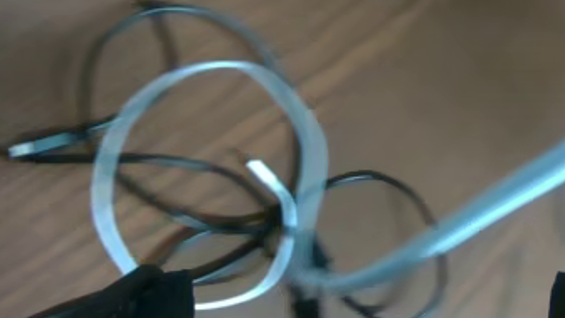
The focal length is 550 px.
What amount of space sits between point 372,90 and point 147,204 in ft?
0.595

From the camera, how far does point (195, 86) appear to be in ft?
1.248

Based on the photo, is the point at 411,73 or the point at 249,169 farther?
the point at 411,73

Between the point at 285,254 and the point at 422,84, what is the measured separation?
0.582 ft

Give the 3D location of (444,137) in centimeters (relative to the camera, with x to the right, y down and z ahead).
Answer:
(13.0, -1.7, 42.3)

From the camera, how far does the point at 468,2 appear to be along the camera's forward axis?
470 mm

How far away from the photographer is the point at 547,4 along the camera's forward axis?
1.638ft

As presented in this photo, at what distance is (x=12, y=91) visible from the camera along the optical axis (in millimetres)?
350

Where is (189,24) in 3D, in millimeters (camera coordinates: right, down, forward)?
(-64, -95, 392)

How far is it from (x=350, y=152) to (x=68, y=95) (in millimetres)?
187

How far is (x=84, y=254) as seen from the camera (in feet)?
1.104

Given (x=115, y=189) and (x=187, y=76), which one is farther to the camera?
(x=187, y=76)

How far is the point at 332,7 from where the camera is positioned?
0.428 metres

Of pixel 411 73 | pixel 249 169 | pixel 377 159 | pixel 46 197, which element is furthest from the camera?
pixel 411 73

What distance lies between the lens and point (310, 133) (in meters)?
0.393

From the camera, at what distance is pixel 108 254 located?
13.37 inches

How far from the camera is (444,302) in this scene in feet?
1.265

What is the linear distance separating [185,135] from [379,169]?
13.8cm

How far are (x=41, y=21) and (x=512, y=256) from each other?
0.370m

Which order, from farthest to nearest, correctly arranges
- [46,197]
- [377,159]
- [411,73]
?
[411,73], [377,159], [46,197]

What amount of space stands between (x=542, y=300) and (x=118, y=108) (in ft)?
1.102

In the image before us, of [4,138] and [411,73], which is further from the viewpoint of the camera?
[411,73]

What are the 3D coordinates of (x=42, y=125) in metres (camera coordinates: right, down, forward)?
(-0.139, -0.021, 0.349)
